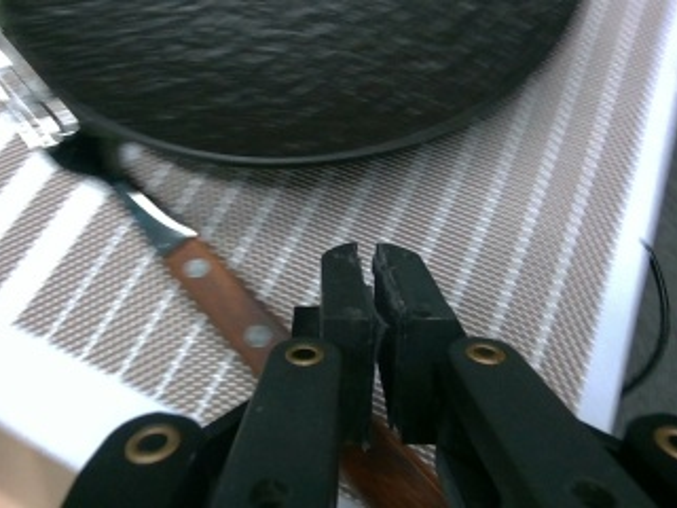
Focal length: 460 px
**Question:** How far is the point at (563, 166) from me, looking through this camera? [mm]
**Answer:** 151

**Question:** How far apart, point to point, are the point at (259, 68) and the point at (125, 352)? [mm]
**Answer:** 98

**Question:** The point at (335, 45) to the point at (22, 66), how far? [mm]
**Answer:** 118

